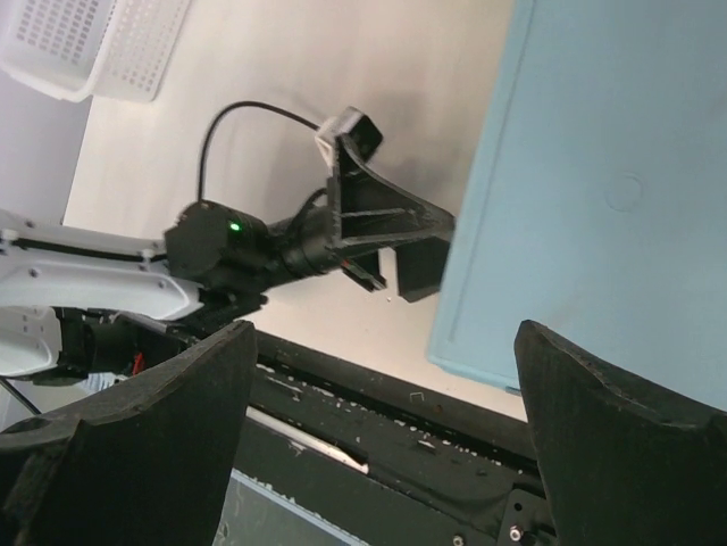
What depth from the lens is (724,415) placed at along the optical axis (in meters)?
0.075

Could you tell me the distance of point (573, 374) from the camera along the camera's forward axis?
0.101 metres

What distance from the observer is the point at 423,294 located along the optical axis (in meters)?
0.417

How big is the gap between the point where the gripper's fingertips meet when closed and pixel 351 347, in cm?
35.2

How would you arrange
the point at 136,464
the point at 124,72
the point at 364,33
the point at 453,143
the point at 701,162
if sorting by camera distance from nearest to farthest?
the point at 136,464 → the point at 701,162 → the point at 453,143 → the point at 364,33 → the point at 124,72

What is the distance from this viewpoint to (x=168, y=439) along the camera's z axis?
9.1cm

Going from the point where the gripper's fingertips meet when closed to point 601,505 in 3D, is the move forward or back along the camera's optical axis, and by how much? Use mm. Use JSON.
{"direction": "back", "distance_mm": 61}

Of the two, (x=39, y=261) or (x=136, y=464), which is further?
(x=39, y=261)

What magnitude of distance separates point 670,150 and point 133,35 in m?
0.636

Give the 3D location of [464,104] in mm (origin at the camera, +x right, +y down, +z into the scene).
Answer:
(96, -159, 458)

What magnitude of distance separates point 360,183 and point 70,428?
30.8 cm

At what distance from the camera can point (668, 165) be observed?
283mm

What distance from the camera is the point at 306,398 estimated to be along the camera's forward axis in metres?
0.515

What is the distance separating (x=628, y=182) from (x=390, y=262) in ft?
0.758

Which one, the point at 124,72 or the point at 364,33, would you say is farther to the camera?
the point at 124,72

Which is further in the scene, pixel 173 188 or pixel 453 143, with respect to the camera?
pixel 173 188

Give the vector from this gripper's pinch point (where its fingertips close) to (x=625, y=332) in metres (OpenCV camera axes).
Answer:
(0.149, 0.019, 0.134)

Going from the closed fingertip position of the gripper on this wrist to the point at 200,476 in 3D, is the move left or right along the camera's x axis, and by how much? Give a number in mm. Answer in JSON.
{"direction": "left", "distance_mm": 42}

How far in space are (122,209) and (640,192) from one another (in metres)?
0.662

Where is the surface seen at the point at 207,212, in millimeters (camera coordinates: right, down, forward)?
(-115, -45, 368)

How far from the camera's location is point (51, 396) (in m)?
0.720

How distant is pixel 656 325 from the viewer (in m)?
0.276

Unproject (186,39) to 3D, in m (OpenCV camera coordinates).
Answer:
(-0.239, -0.317, 0.675)

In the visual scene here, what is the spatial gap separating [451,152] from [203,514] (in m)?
0.406

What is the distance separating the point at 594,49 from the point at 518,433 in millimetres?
300

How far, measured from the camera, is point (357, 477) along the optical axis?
47.2cm

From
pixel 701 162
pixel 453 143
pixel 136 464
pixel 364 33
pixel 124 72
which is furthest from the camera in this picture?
pixel 124 72
